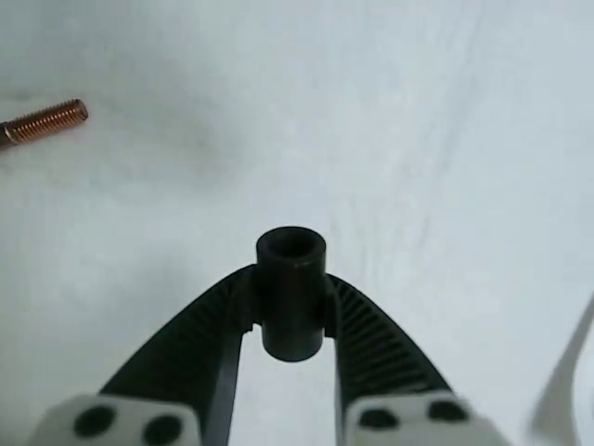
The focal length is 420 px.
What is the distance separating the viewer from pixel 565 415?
220mm

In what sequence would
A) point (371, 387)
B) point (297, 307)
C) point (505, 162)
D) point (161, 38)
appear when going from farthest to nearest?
point (505, 162), point (161, 38), point (297, 307), point (371, 387)

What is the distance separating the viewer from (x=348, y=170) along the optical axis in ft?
0.613

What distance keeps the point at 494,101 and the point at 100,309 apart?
0.199m

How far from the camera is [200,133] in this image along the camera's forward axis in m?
0.179

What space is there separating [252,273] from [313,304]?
0.067ft

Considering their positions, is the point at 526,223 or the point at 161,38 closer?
the point at 161,38

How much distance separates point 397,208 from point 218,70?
9.8 centimetres

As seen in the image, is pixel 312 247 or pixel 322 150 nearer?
pixel 312 247

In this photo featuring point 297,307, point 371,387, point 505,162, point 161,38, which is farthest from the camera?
point 505,162

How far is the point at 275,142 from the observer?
0.598 feet

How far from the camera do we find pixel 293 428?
0.209 metres

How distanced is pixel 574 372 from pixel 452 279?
0.278ft

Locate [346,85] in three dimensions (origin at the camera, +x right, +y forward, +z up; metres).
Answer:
(0.017, 0.180, 0.059)

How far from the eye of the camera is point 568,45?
18.4cm

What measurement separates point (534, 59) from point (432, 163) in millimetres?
62

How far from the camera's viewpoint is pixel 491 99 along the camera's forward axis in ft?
0.610

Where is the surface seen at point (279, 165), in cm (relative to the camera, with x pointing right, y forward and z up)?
(-1.2, 18.4, 2.5)

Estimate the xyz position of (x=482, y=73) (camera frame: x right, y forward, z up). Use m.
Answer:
(0.077, 0.184, 0.065)

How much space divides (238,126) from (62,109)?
70mm

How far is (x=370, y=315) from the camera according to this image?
11.0cm

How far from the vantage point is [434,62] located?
0.595 feet

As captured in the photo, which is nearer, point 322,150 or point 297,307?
point 297,307
